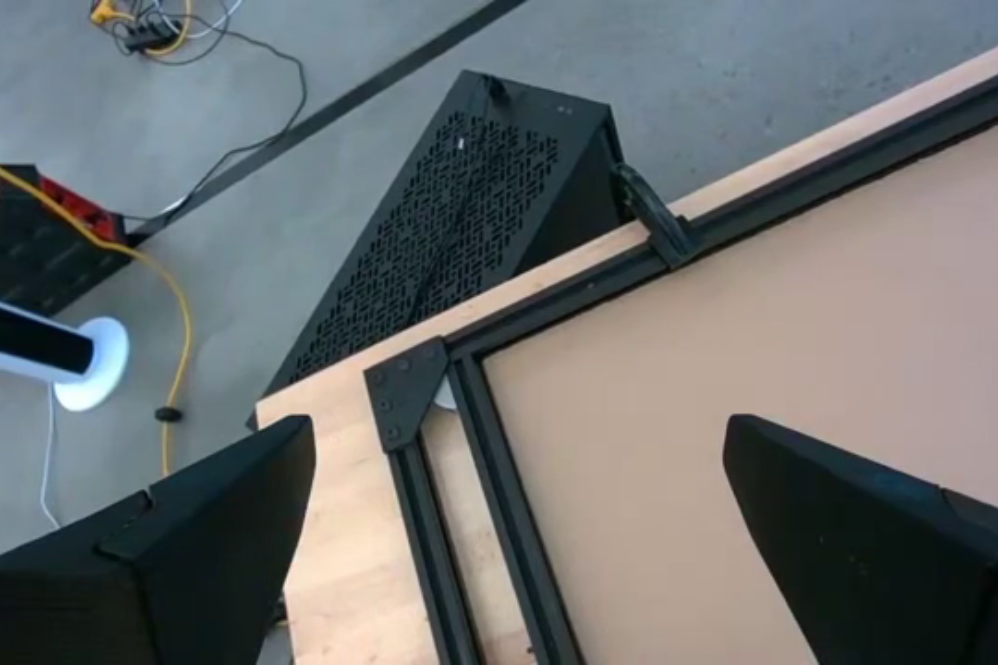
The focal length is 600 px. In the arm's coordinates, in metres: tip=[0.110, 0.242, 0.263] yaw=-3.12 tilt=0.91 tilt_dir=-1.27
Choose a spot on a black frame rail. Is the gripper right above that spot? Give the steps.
Black frame rail: pixel (684, 241)
Where the gripper would land: (646, 589)
Offset right in the image ≈ 0.052 m
Offset up in the image ≈ 0.178 m
Image right, in the arm's axes = (cos(yaw), sin(yaw)) = (cos(-3.12), sin(-3.12)) = (-1.000, -0.022)
Image up, in the arm's axes = (-sin(yaw), cos(yaw)) = (0.022, -1.000)
Move = offset right × image right + offset up × image up = 0.052 × (-1.000, -0.022) + 0.178 × (0.022, -1.000) = (-0.048, -0.179) m
Target = tip + move = (0.110, 0.242) + (-0.048, -0.179) = (0.062, 0.063) m
Length of the move = √((-0.048)² + (-0.179)²) = 0.185 m
Lined up (within 0.02 m)? 0.185 ≥ 0.02, so no
